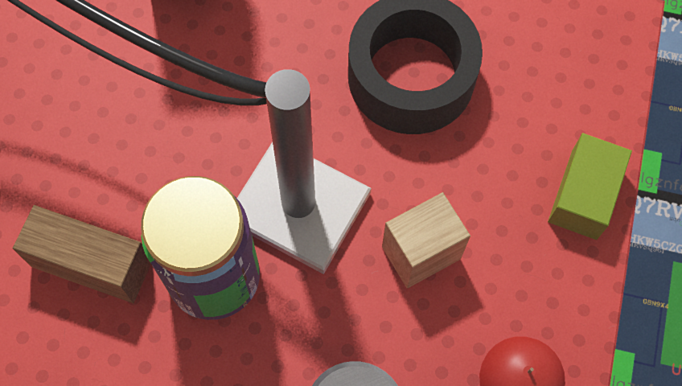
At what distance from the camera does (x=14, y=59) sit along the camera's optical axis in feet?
2.839

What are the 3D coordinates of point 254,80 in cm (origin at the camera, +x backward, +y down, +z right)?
(-63.6, -7.2, -5.5)

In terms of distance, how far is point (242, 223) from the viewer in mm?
675

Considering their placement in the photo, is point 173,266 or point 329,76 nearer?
point 173,266

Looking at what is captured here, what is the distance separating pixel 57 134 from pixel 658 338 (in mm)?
1185

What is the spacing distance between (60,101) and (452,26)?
34.0cm

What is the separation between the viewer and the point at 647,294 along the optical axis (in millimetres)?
1708

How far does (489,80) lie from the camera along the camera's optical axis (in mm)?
862

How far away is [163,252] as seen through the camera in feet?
2.177

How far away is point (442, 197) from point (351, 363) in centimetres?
16.6

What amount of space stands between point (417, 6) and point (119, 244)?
31.4 cm

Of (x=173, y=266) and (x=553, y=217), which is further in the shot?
(x=553, y=217)

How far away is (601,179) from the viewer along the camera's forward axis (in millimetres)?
789

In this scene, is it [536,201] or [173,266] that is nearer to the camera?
[173,266]

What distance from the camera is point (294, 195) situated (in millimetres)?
750

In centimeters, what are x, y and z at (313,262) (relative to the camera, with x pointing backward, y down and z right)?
(-78.8, 5.5, -2.2)

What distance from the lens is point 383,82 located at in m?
0.807
